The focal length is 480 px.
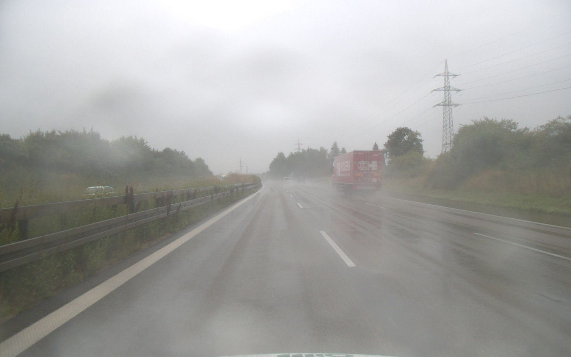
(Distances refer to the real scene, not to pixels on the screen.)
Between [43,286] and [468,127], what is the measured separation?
49.3m

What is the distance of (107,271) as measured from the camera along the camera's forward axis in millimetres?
8246

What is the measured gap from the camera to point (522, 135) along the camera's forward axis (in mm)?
40646

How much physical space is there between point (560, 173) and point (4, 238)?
31.5 metres

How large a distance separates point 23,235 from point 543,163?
121 feet

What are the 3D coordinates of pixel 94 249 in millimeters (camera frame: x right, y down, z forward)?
(-3536, 1271, 8690)

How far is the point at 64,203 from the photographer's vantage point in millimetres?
7803

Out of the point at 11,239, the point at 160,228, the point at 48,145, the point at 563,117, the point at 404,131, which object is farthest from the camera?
the point at 48,145

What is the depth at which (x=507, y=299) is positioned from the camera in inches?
248

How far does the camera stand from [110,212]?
10292 millimetres

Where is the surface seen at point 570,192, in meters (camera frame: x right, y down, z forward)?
(16.10, 0.91, 27.55)

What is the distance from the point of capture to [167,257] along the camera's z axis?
32.0 feet

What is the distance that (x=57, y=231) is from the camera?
7.39 metres

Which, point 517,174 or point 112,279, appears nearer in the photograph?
point 112,279

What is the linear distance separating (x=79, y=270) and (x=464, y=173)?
4104cm

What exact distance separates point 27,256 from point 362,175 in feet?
123

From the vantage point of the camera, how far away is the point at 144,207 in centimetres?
1288

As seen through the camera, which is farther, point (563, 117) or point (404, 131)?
point (404, 131)

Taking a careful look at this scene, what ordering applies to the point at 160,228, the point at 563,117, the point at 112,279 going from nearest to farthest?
1. the point at 112,279
2. the point at 160,228
3. the point at 563,117

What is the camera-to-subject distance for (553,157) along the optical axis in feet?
107

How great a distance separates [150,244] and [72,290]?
16.2ft

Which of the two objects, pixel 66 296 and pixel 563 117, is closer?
pixel 66 296

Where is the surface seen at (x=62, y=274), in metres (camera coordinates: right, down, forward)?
(-3.33, 1.38, 7.02)
